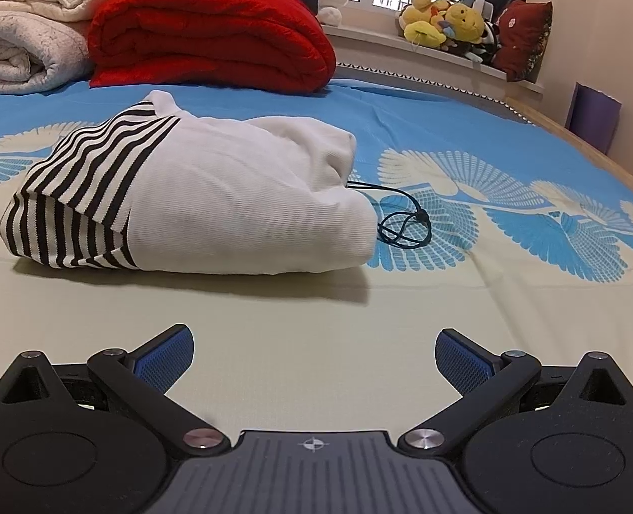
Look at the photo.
From the camera, how far is the spot at [356, 68]? Use millimetres.
1197 millimeters.
Can you tell how far the spot at [325, 234] is from the camera? Use millimetres.
264 millimeters.
The spot at [325, 234] to the spot at [356, 68], how far? Use millimetres.
1141 millimeters.
Report the depth value at the spot at [215, 215]. Use millimetres.
252 millimeters.
I need to know if the spot at [118, 62] is closer than 2000 millimeters to the camera. Answer yes or no.
Yes.
Compare the depth of the spot at [599, 262] and the spot at [176, 2]. Which is farther?
The spot at [176, 2].
If I'm looking through this camera, how far away is the spot at [485, 60]? Use millimetres.
1296 millimeters.
